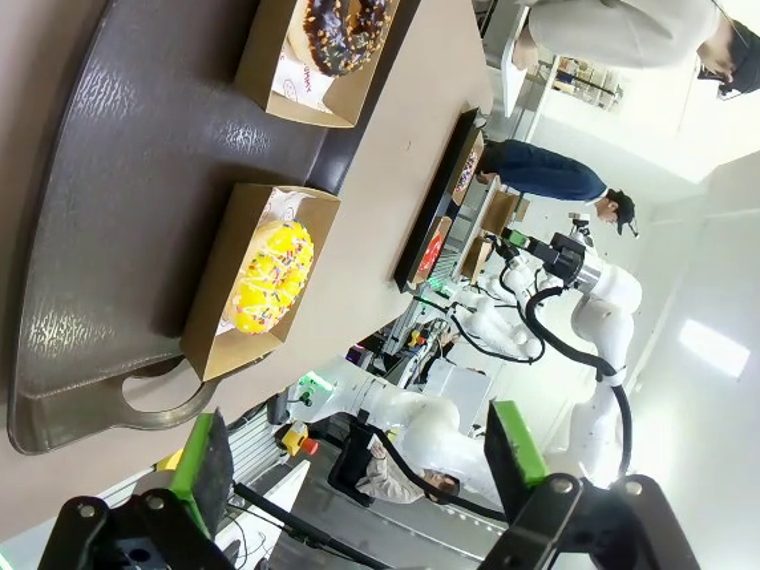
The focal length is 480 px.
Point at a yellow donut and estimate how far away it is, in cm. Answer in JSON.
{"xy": [281, 251], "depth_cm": 35.5}
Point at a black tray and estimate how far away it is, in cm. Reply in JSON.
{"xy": [157, 137], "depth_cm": 23.4}
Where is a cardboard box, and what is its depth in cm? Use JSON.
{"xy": [319, 207], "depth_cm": 41.0}
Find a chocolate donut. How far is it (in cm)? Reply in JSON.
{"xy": [340, 17], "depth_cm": 27.6}
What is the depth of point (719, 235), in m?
3.313
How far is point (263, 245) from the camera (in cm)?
33.7
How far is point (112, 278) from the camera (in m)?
0.244
